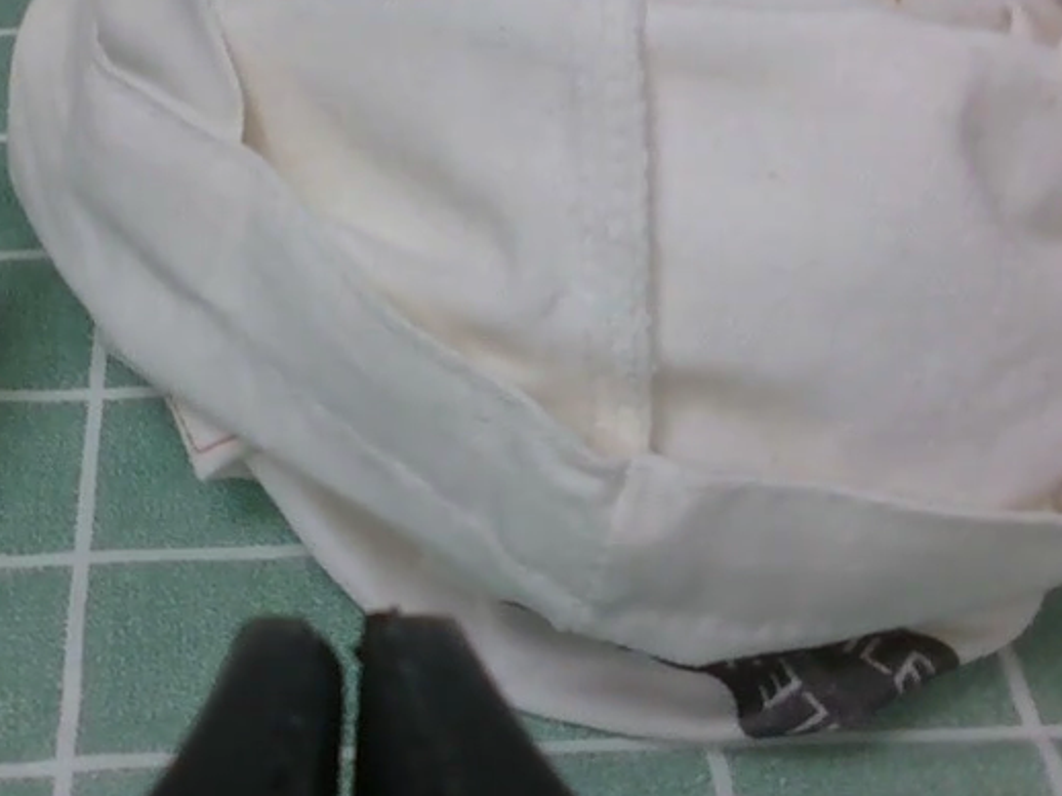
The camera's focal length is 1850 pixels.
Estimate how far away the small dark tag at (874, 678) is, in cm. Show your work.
True size ≈ 3.3 cm
Edges: (735, 704), (959, 663)
Apparent size = √((959 − 735)² + (704 − 663)²) = 228 px
Distance from the camera = focal length × true size ÷ apparent size = 1850 × 3.3 ÷ 228 = 26.8 cm
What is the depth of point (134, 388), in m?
0.329
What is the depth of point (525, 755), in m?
0.095
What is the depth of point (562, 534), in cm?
24.4
